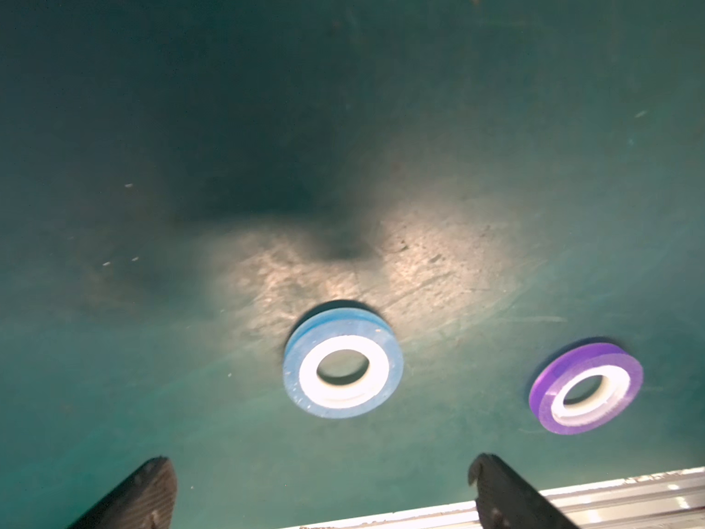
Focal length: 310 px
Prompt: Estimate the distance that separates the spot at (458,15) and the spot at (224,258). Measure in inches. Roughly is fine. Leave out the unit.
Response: 4

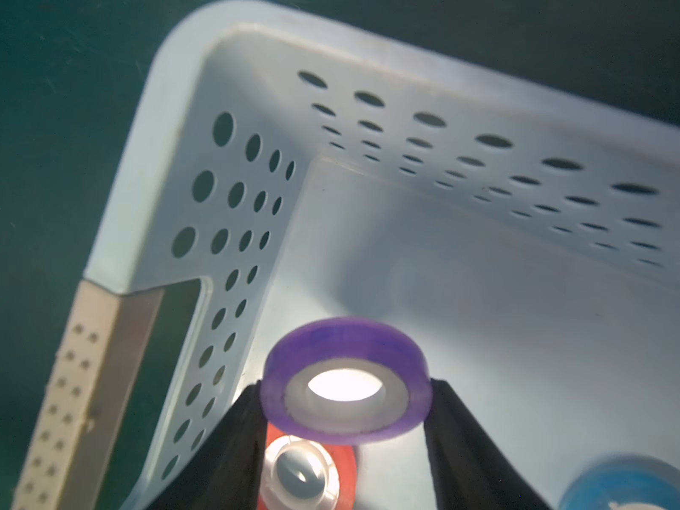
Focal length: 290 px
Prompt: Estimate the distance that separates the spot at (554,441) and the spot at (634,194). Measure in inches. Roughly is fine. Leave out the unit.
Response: 4

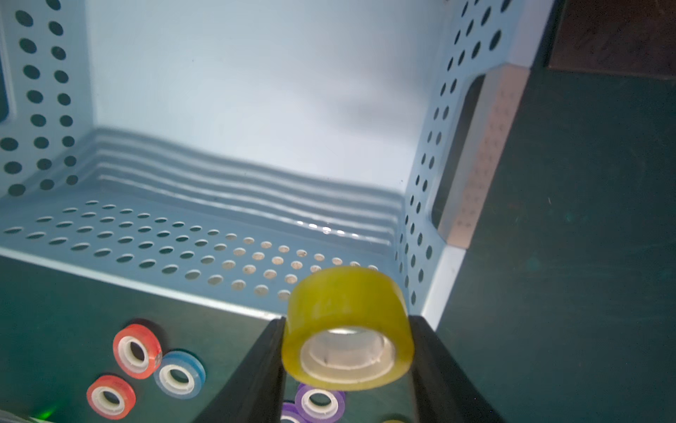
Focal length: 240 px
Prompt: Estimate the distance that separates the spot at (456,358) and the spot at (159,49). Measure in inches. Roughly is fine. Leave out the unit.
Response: 14

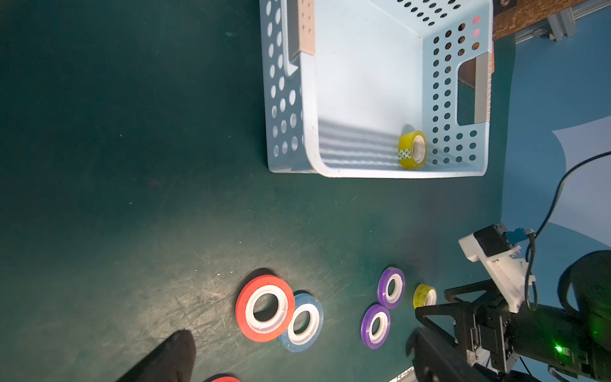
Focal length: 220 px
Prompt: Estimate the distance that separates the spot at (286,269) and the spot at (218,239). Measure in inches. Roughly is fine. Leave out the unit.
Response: 3

